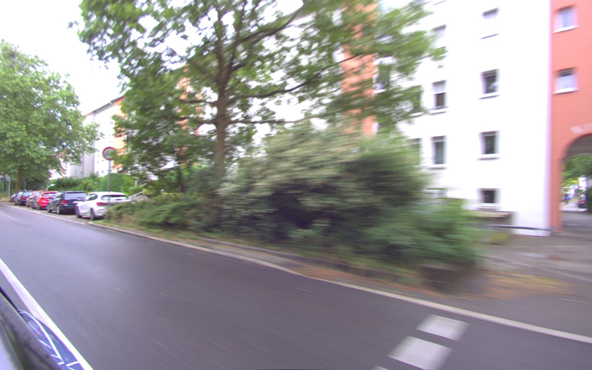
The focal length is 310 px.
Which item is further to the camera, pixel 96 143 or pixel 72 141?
pixel 96 143

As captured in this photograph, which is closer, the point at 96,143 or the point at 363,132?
the point at 363,132

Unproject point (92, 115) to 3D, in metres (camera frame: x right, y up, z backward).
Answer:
(-34.89, 11.63, -53.90)

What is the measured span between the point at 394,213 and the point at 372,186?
64cm

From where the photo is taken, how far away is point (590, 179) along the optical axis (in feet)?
89.1

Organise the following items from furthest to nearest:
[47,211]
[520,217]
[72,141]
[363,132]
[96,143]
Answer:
[96,143], [72,141], [47,211], [520,217], [363,132]

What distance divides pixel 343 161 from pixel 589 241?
11344mm

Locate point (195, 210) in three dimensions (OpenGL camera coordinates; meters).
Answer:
(-2.93, -0.78, -9.44)

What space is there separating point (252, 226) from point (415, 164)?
4077mm

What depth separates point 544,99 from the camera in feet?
40.3

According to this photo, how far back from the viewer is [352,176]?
550cm

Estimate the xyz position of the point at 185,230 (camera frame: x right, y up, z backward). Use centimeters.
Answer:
(-310, -132, -897)

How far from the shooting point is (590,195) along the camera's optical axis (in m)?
27.1

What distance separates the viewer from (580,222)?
17313mm

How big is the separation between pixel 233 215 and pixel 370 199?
3.84 m

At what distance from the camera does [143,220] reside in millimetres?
10317

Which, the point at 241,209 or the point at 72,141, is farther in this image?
the point at 72,141

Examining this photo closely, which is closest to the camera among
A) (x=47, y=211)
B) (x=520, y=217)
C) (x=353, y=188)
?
(x=353, y=188)

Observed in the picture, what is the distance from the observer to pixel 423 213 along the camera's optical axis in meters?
5.40

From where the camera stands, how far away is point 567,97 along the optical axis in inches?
519

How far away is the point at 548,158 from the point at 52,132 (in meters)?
46.6

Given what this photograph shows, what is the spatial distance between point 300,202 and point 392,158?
7.07 ft

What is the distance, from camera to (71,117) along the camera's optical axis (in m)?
36.7
